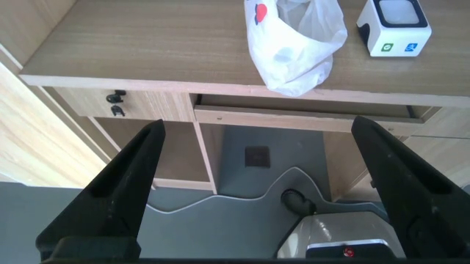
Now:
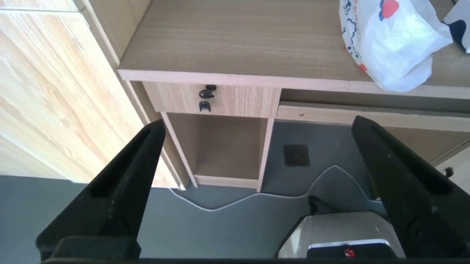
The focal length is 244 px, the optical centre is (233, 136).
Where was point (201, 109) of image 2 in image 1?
[115, 114]
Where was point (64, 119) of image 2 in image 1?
out of view
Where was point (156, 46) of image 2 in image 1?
[64, 51]
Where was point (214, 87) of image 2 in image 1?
[124, 92]
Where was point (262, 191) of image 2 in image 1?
[219, 193]
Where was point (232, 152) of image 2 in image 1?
[187, 154]
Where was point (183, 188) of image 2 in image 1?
hidden
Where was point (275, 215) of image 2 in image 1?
[230, 218]
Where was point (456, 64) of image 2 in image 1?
[359, 67]
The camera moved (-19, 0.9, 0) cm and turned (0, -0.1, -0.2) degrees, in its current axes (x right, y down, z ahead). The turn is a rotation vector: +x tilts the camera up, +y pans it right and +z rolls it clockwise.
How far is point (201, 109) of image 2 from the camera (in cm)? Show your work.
Match in image 1: (115, 114)
Lens distortion: small
With the camera's turn undone = (115, 114) rotated by (0, 0.1, 0.2) degrees = (116, 114)
Parallax in x = 116 - 201 = -85 px
Pixels from centre = 116 - 233 = -117 px
Depth = (focal length × move right - pixels from centre × move ahead) / parallax = (244 × (-19) - (-117) × 0) / (-85) = (-4636 - 0) / (-85) = -4636 / (-85) = 54.5 cm
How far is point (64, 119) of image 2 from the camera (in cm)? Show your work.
Match in image 1: out of view, so can't triangulate
Depth by eye ≈ 63.4 cm
